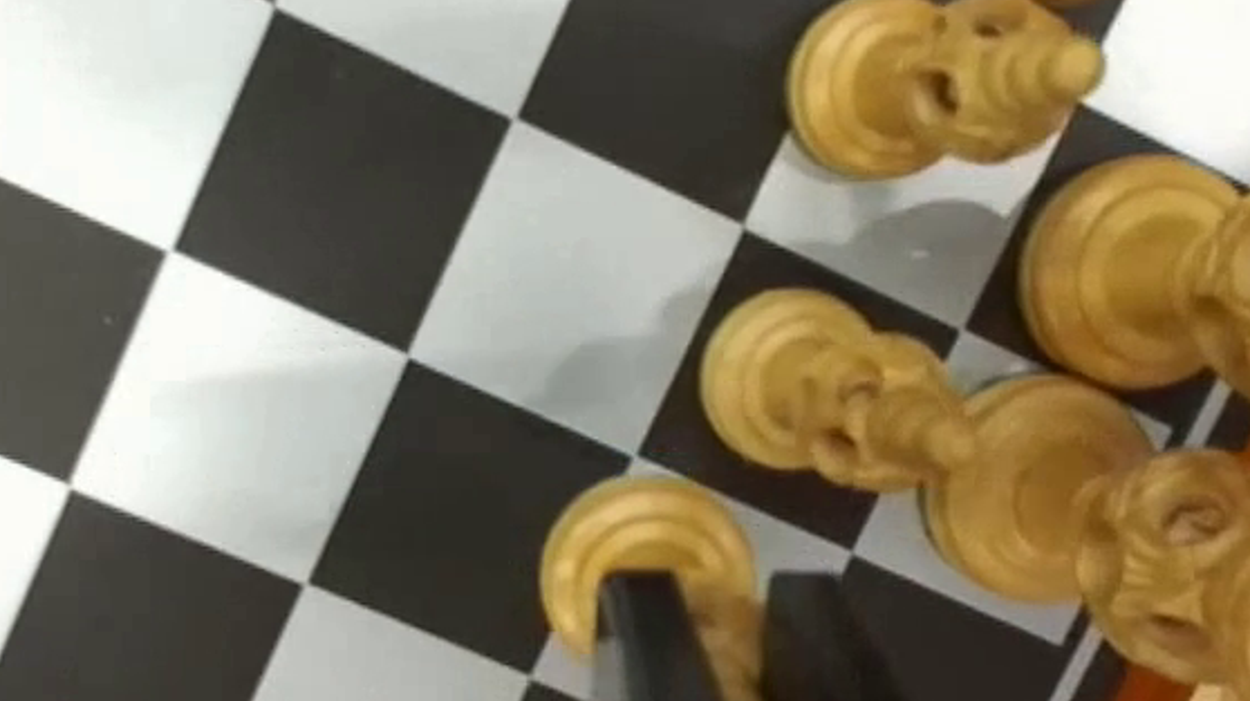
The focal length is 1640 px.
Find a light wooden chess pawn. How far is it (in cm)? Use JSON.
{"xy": [930, 83], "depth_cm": 21.0}
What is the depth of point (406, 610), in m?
0.26
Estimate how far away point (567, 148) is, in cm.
25.1
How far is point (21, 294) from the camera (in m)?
0.25
